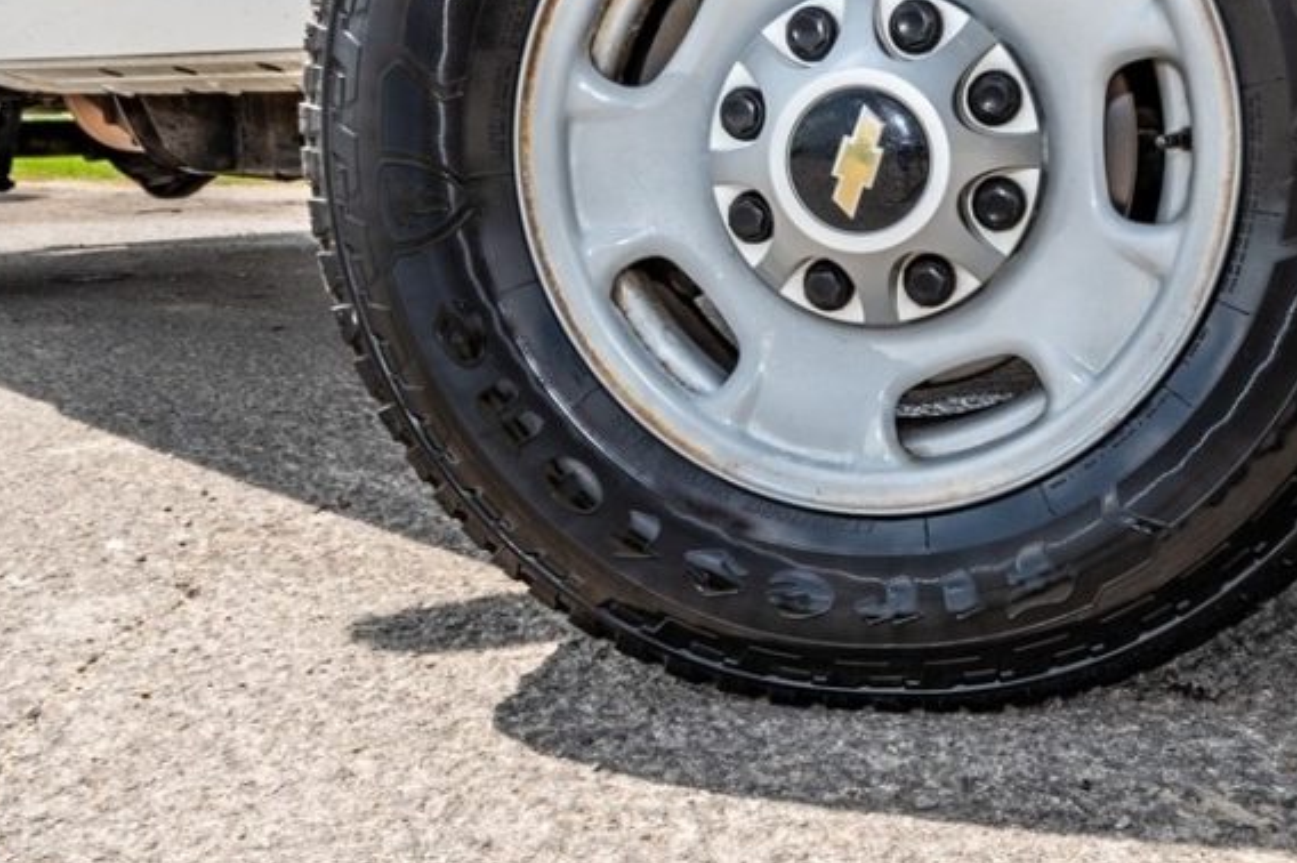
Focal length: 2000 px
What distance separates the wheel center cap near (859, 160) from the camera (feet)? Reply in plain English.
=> It's about 4.4 feet away.
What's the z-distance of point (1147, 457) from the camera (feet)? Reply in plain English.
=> Somewhere near 4.2 feet.
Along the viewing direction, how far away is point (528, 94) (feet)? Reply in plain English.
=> Point (528, 94) sits about 4.6 feet away.
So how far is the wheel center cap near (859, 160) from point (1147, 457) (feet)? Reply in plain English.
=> My estimate is 0.9 feet.
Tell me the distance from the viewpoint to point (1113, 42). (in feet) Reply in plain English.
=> Close to 4.3 feet.
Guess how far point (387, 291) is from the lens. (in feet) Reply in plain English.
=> 4.5 feet from the camera.
